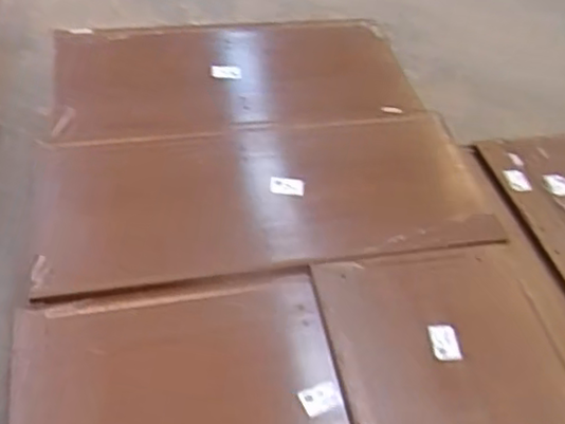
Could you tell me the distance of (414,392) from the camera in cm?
111.5

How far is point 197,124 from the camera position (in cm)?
151.3

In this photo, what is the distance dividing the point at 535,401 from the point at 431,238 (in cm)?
34.9

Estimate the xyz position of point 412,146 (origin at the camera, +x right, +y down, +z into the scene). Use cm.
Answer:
(27.1, -13.8, 146.6)

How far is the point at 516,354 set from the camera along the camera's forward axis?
1.144m

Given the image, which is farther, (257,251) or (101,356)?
(257,251)

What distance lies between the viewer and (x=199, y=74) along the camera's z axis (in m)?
1.597

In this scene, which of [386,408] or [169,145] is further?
[169,145]

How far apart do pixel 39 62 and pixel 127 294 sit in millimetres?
1015

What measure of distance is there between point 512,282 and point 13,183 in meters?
1.158

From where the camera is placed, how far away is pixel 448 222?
4.396 feet

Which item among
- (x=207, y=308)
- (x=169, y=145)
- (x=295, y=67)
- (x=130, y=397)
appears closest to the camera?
(x=130, y=397)

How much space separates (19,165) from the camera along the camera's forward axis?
1.702 metres

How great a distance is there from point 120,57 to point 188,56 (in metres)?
0.154

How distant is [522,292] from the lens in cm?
126.2

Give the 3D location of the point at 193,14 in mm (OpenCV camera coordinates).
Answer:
(-279, -620, 2206)

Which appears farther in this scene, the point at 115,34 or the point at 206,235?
the point at 115,34

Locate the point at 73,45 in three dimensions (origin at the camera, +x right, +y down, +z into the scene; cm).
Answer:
(-46.0, -36.8, 157.1)

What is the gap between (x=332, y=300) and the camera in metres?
1.215

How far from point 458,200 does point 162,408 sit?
68.3 centimetres

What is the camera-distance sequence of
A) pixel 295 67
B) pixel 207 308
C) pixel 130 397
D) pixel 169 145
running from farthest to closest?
pixel 295 67 → pixel 169 145 → pixel 207 308 → pixel 130 397

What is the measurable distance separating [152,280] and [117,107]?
416mm

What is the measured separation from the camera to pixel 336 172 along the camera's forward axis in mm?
1430
